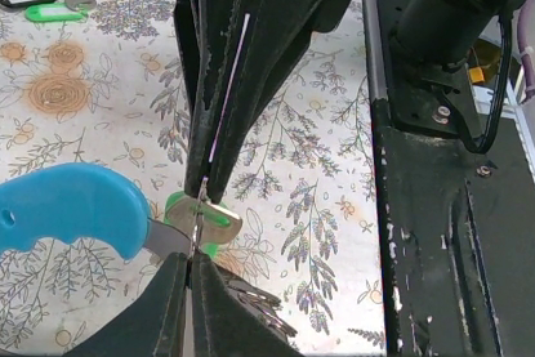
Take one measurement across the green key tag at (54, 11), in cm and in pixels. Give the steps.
Physical size ≈ 4.3 cm
Endpoints: (25, 13), (79, 11)
Apparent size = sqrt((79 - 25)^2 + (13 - 11)^2) = 54 px
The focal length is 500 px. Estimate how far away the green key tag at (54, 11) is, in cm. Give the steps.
Depth = focal length * physical size / apparent size = 500 * 4.3 / 54 = 39.8 cm
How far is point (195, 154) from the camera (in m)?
0.145
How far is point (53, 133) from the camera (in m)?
0.336
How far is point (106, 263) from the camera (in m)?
0.287
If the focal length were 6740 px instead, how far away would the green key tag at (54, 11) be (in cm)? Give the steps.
Depth = focal length * physical size / apparent size = 6740 * 4.3 / 54 = 536.7 cm
